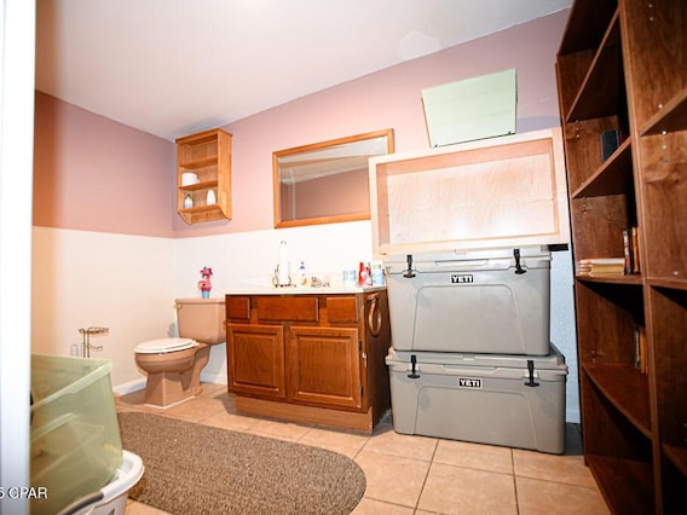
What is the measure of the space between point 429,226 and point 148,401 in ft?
8.03

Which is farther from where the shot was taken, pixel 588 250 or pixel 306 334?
pixel 306 334

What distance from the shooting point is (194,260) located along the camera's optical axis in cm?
313

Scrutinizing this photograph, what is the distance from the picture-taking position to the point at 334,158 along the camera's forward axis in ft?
8.20

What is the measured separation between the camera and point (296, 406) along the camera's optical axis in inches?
77.2

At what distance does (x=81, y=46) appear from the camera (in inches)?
80.2

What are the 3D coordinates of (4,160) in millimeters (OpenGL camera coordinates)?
(-509, 146, -479)

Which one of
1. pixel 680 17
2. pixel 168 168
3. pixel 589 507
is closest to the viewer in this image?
pixel 680 17

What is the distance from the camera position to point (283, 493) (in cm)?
131

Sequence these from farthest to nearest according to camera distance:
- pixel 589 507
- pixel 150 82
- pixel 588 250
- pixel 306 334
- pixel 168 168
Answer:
pixel 168 168 → pixel 150 82 → pixel 306 334 → pixel 588 250 → pixel 589 507

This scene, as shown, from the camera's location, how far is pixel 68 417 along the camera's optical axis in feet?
2.77

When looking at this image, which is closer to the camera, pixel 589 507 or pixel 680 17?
pixel 680 17

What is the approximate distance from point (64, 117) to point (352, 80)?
7.51 ft

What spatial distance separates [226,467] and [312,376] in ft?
1.96

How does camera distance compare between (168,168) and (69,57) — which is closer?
(69,57)

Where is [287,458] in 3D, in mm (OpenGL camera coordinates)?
(-277, -994, -1566)

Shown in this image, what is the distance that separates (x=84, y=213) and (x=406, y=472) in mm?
2955

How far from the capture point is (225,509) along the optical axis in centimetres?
123

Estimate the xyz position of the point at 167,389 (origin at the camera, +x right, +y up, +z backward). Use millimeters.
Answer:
(-1314, -990, -2375)

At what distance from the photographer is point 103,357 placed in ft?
8.21

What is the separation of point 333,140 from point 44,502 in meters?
2.38

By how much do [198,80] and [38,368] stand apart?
2262 millimetres

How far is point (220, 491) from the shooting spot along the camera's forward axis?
1.35 metres
